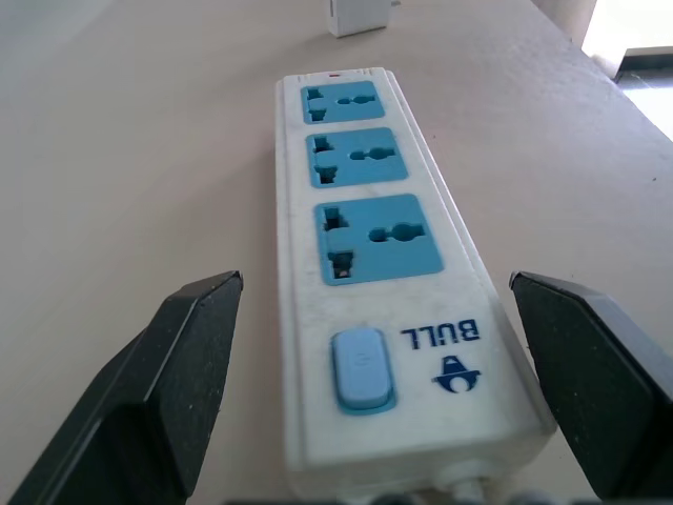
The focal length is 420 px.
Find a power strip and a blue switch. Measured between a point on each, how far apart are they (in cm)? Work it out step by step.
Power strip: pixel (412, 389), depth ≈ 8.5 cm
Blue switch: pixel (363, 378), depth ≈ 8.4 cm
Difference in the image plane ≈ 1.1 cm
Depth difference = 8.5 − 8.4 = 0.1 cm
Distance = √(difference in the image plane² + depth difference²) = √(1.1² + 0.1²) = 1.1 cm
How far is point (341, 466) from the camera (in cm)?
7.9
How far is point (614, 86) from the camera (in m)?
0.231
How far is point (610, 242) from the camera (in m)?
0.159
